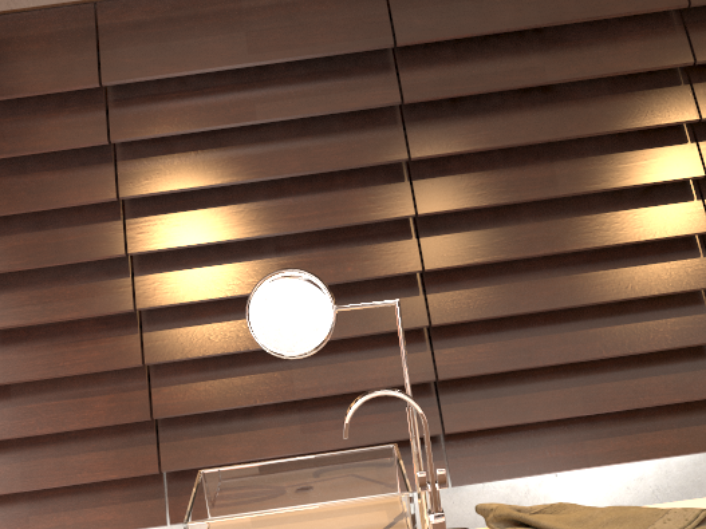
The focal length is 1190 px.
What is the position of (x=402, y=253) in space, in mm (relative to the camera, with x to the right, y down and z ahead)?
(168, -36, 4039)

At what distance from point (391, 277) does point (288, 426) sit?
63 centimetres

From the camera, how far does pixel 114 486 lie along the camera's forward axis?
4.12m

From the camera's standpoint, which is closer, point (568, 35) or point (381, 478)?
point (381, 478)

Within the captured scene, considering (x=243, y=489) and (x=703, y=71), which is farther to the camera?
(x=703, y=71)

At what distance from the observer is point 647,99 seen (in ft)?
13.2

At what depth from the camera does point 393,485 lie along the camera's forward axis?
95.6 inches

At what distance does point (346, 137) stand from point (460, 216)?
48cm

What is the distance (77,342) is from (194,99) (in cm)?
92

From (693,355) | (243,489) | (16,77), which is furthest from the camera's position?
(693,355)

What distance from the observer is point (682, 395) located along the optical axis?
4.11m

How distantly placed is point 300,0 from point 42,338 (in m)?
1.45

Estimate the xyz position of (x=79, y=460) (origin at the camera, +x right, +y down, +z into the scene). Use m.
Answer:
(-0.94, 0.67, 4.07)

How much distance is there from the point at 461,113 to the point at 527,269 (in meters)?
0.58

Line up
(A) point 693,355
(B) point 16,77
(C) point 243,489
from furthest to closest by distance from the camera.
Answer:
1. (A) point 693,355
2. (B) point 16,77
3. (C) point 243,489

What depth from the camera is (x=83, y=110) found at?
3968mm

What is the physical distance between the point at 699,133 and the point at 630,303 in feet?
2.05

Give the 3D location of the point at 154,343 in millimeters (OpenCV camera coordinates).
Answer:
(-677, 270, 4033)

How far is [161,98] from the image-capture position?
13.1 ft

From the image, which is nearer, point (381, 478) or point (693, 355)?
point (381, 478)

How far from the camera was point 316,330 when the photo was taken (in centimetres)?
238

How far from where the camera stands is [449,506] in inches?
169

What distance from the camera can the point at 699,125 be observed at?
13.5 feet
